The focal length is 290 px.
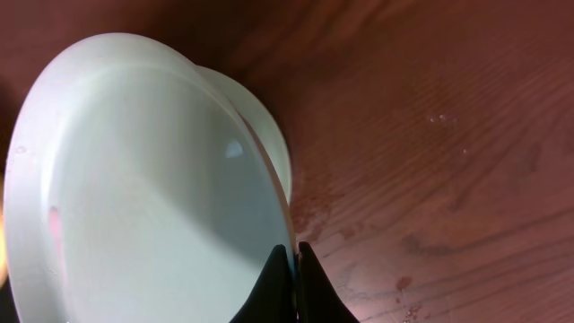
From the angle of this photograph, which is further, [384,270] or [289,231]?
[384,270]

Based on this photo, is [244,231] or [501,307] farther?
[501,307]

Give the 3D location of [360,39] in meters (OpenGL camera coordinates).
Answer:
(0.065, 0.103, -0.246)

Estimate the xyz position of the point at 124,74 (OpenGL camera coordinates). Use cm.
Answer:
(-7.2, 3.9, -13.0)

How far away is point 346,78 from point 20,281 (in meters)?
0.25

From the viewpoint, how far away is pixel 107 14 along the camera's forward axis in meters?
0.24

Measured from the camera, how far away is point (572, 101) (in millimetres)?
252

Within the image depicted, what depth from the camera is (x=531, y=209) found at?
0.845ft

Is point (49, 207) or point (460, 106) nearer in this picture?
point (49, 207)

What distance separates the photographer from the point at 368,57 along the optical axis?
0.812 ft

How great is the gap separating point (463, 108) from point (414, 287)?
0.541ft

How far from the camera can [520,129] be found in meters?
0.25

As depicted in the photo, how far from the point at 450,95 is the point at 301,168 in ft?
0.47

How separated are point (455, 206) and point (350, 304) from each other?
0.420 feet

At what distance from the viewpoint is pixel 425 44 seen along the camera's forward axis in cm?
24.7

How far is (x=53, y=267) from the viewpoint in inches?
5.89

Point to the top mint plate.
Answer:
[153,206]

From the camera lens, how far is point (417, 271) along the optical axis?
0.852 ft
